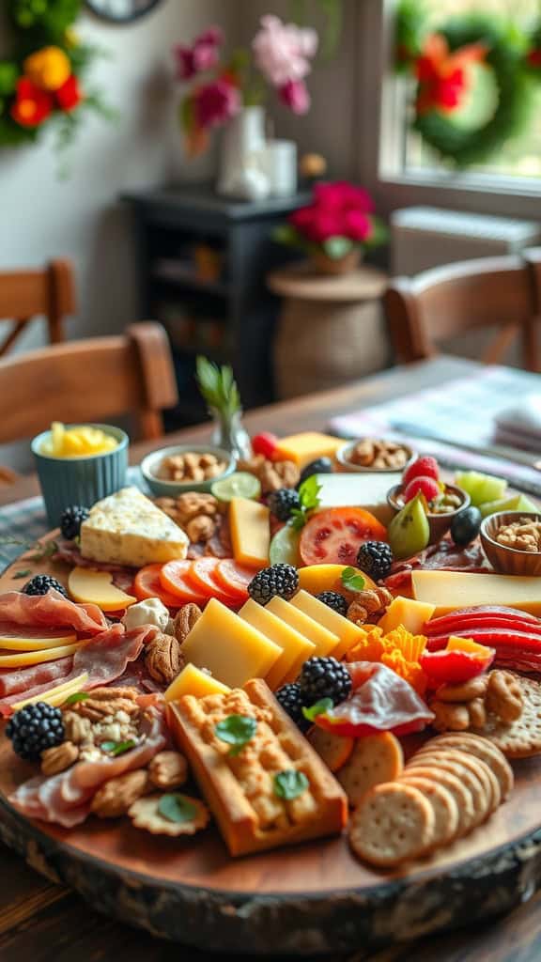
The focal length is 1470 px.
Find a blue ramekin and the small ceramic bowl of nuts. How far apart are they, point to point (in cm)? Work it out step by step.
Blue ramekin: at (80, 473), depth ~ 128.1 cm
Small ceramic bowl of nuts: at (185, 469), depth ~ 131.9 cm
Difference in the image plane ~ 8.9 cm
Depth difference = 131.9 - 128.1 = 3.8 cm
Straight-line distance = sqrt(difference in the image plane**2 + depth difference**2) = sqrt(8.9**2 + 3.8**2) = 9.7 cm
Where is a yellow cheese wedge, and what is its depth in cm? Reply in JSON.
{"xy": [229, 646], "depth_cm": 104.9}
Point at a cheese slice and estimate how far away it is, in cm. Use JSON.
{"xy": [131, 532], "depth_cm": 118.5}
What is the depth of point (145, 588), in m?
1.156
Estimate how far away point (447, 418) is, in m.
1.569
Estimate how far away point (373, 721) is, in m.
0.971
